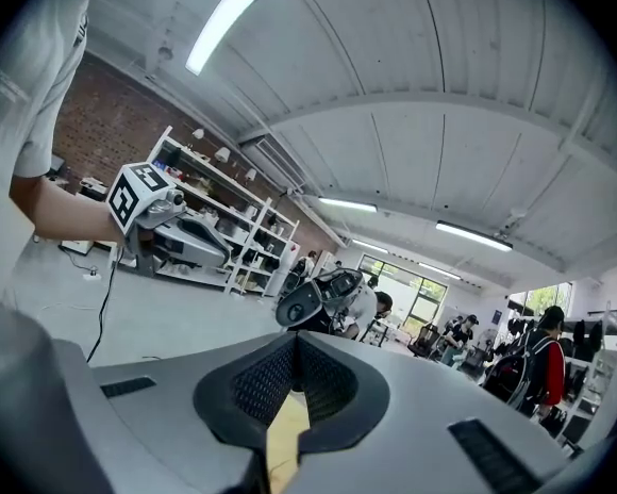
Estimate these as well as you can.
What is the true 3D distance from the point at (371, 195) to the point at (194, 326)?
about 3.43 m
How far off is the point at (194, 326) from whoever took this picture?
about 1.49 m
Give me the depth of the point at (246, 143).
about 2.54 m
